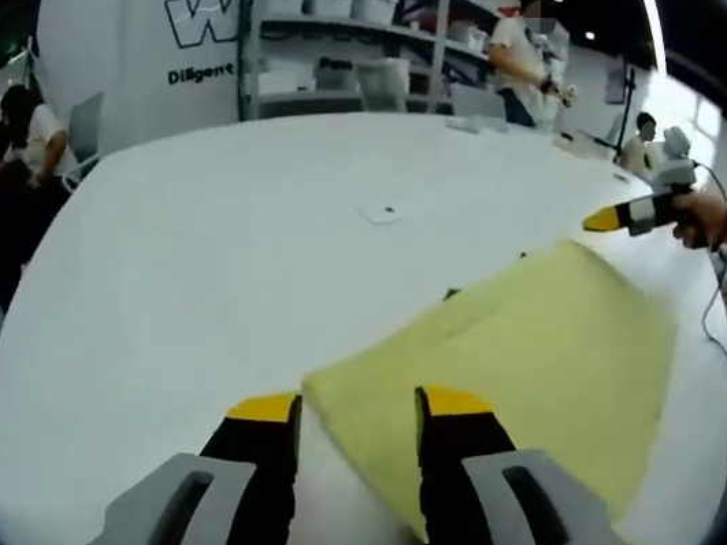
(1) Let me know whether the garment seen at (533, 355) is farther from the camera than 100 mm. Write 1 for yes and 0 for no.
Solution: 1
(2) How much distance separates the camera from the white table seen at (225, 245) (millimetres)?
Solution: The photo places the white table seen at (225, 245) at a depth of 255 mm.
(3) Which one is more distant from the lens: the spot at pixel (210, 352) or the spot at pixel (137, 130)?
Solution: Of the two, the spot at pixel (210, 352) and the spot at pixel (137, 130), the farther is the spot at pixel (137, 130).
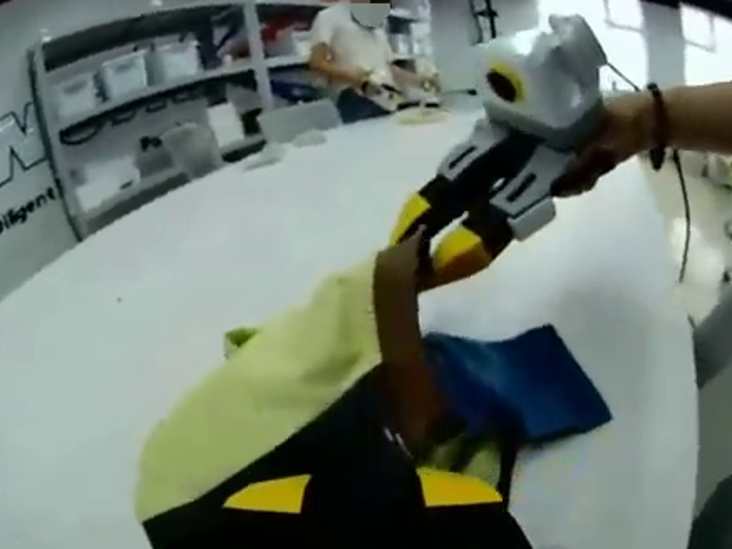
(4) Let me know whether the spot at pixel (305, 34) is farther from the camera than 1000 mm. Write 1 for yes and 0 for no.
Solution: 1
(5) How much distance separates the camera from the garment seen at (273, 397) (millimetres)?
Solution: The photo places the garment seen at (273, 397) at a depth of 134 mm.
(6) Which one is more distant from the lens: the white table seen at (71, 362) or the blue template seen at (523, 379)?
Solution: Of the two, the white table seen at (71, 362) and the blue template seen at (523, 379), the farther is the white table.
